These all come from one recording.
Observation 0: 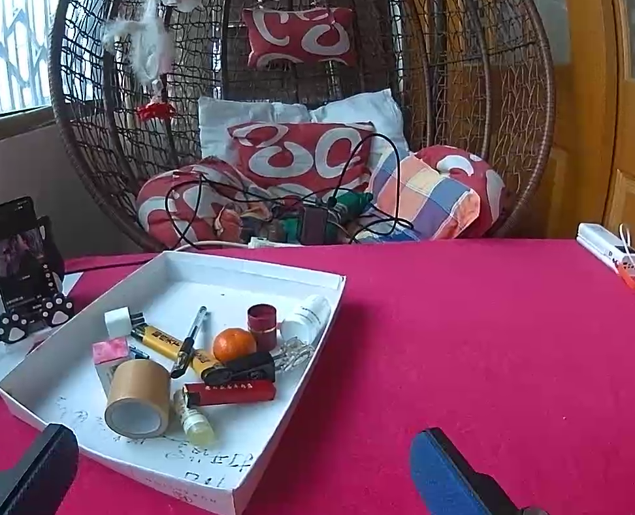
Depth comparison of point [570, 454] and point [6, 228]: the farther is point [6, 228].
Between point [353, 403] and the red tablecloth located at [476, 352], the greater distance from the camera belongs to the red tablecloth located at [476, 352].
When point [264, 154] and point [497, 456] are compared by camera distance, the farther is point [264, 154].
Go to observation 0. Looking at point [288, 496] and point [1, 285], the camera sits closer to point [288, 496].
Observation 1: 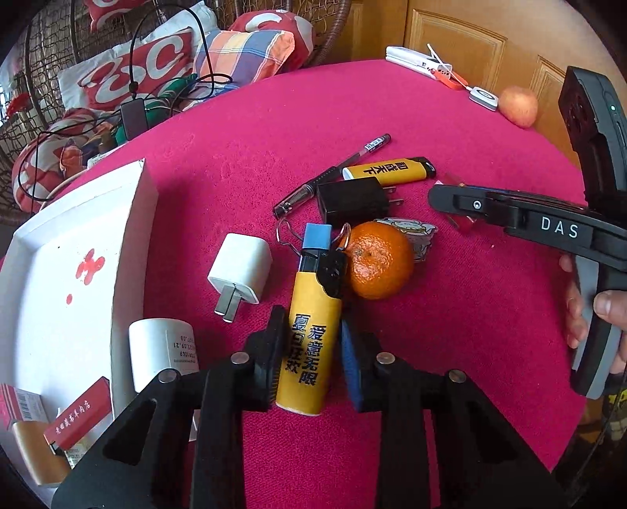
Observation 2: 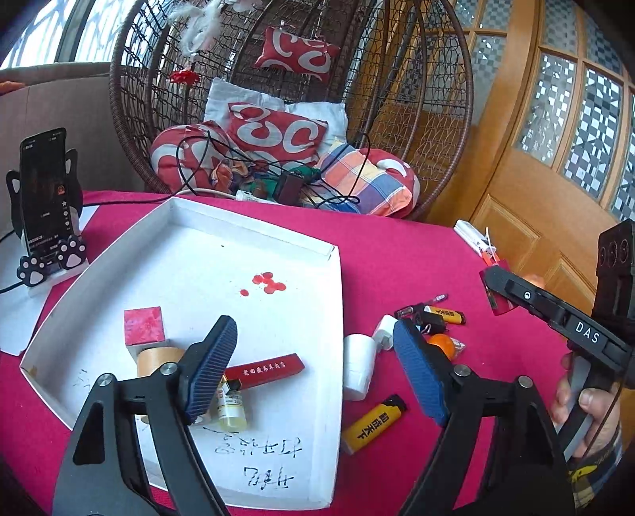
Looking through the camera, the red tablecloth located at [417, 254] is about 47.7 centimetres away.
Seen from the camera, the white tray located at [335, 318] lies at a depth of 23.5 centimetres.
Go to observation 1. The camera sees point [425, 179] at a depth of 18.4 centimetres.
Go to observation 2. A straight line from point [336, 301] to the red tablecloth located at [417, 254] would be 30.0 centimetres long.
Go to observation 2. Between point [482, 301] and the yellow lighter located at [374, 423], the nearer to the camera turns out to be the yellow lighter located at [374, 423].
